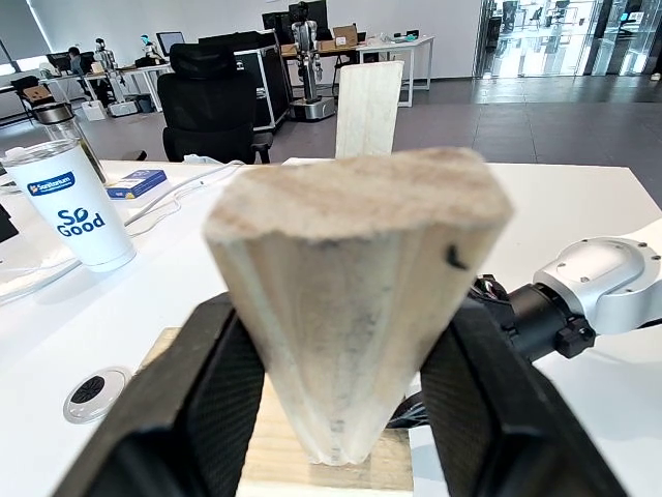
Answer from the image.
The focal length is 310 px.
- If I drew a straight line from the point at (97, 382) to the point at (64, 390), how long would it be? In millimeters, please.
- around 25 mm
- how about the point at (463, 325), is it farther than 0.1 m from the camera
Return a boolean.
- false
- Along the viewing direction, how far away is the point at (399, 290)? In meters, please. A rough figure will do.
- around 0.06 m
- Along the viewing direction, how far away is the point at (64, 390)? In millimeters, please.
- around 253 mm
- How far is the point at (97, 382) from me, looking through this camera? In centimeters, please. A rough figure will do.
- around 26 cm
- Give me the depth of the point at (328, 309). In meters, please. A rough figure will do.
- around 0.06 m
